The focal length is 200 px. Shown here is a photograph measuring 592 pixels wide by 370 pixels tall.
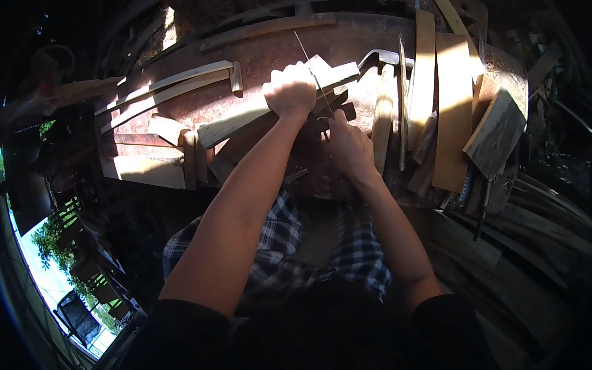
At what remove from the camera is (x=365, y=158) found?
1.051ft

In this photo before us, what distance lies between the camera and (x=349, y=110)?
0.430 metres

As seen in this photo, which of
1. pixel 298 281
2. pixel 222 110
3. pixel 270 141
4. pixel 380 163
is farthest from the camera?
pixel 222 110

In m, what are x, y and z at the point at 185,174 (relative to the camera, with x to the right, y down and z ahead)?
(-0.346, -0.034, 0.566)

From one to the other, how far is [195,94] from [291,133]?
1.362 feet

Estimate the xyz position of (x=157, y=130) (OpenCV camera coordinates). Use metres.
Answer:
(-0.474, -0.190, 0.555)

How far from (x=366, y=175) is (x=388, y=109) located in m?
0.177

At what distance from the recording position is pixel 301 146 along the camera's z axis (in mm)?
499

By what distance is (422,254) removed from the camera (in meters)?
0.261

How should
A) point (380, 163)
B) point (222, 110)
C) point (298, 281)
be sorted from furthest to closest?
point (222, 110) > point (380, 163) > point (298, 281)

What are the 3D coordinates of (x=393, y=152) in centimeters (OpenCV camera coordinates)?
(23.0, -7.6, 43.1)

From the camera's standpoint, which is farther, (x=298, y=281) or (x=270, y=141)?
(x=298, y=281)

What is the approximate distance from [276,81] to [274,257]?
0.314 m

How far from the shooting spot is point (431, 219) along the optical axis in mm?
1054

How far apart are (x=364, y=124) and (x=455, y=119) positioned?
0.215 meters

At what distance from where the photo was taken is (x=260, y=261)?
27.1cm

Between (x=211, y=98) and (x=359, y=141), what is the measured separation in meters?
0.436

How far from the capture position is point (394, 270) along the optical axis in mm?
287

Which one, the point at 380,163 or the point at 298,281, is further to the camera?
the point at 380,163

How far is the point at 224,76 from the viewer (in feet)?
1.526

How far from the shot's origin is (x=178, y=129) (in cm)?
54.1

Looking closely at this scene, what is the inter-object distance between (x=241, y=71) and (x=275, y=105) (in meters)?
0.207
